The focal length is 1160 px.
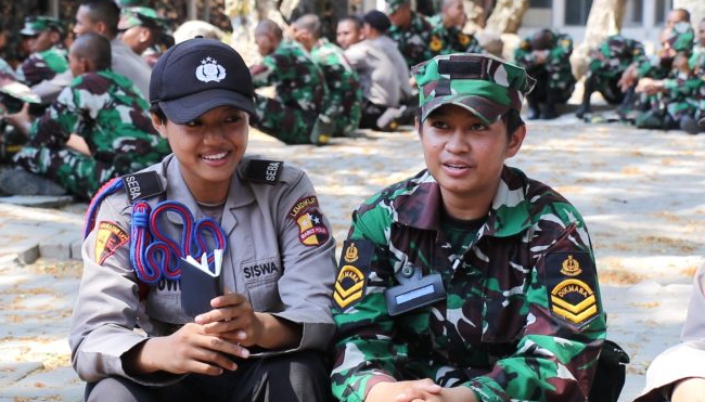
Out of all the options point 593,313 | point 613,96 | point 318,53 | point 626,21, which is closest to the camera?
point 593,313

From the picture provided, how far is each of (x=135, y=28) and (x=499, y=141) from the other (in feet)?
21.3

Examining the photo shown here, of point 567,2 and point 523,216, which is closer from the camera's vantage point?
point 523,216

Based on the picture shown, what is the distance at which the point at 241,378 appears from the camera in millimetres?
2794

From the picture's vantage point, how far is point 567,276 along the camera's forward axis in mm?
2650

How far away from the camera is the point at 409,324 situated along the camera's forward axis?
2820 mm

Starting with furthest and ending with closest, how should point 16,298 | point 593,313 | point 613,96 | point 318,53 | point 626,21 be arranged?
point 626,21
point 613,96
point 318,53
point 16,298
point 593,313

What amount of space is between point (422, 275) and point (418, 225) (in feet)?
0.42

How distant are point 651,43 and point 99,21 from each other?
48.1 ft

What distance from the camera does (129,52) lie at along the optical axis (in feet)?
26.7

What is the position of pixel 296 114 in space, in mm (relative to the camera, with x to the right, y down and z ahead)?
(-531, -824, 10977)

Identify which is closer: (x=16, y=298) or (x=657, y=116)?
(x=16, y=298)

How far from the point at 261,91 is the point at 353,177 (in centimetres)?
481

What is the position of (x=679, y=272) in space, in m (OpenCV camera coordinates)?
(1.63, 0.36, 5.77)

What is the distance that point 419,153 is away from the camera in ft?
35.3

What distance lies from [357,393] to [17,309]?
10.0ft

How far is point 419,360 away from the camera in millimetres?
2857

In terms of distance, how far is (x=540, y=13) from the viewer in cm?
2805

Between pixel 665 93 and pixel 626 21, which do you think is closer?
pixel 665 93

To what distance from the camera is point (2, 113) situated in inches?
341

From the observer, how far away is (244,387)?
9.08 ft

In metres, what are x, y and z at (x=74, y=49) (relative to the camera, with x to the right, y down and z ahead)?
(-1.76, -0.96, 7.30)

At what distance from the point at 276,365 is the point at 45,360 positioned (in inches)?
75.1
